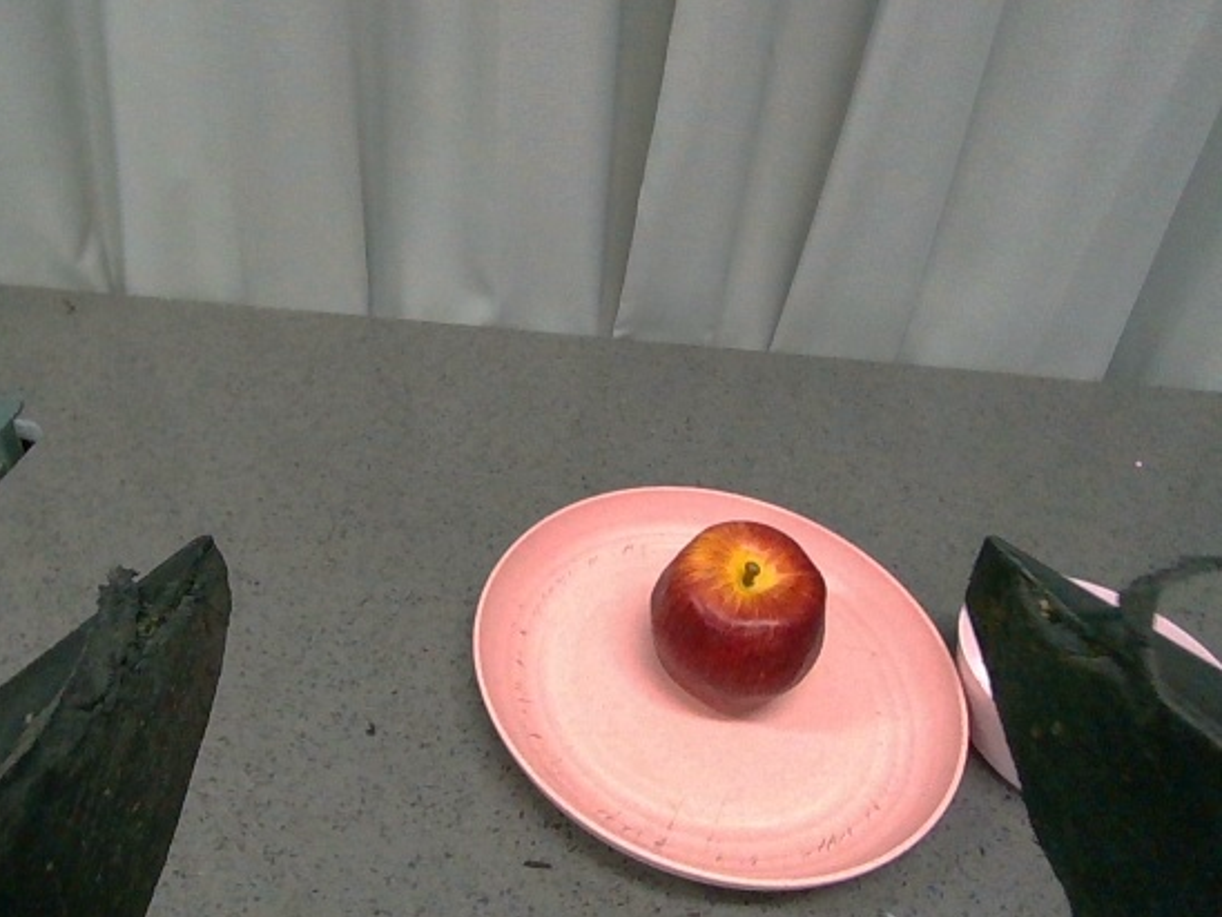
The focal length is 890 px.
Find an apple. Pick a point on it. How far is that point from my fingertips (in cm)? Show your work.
Where the fingertips would meet: at (595, 566), depth: about 10.2 cm
Apple: at (739, 601), depth: about 38.6 cm
Ahead = object depth - fingertip depth = 38.6 - 10.2 = 28.4 cm
Right of the fingertips: about 9.1 cm
Down from the fingertips: about 6.7 cm
Straight-line distance = sqrt(ahead^2 + right^2 + down^2) = sqrt(28.4^2 + 9.1^2 + 6.7^2) = 30.6 cm
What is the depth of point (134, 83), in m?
0.658
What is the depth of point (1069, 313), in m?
0.690
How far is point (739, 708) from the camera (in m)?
0.400
